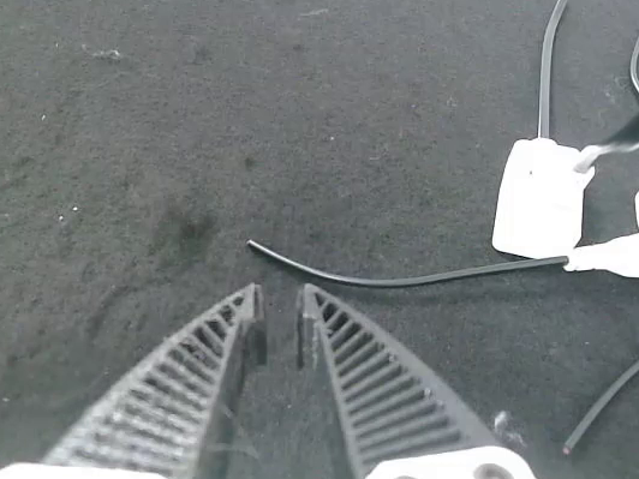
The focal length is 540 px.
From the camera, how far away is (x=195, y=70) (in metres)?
0.286

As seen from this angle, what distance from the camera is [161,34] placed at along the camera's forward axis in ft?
0.995

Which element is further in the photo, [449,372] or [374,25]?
[374,25]

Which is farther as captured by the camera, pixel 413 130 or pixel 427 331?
pixel 413 130

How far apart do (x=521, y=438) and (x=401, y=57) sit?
193mm

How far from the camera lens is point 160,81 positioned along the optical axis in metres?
0.282

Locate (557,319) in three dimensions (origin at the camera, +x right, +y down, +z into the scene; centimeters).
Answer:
(8.8, 3.0, 20.5)

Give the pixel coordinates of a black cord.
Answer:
[393, 282]

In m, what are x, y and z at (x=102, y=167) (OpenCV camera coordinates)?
(-0.100, -0.033, 0.251)

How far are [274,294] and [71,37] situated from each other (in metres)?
0.203

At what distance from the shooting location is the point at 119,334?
206 mm

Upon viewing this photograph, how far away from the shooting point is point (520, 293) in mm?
211

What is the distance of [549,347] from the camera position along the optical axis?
19.9 cm

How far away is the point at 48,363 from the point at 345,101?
17.4cm

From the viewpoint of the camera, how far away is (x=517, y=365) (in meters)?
0.196

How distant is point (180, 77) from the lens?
284mm

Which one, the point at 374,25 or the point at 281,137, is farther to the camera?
the point at 374,25
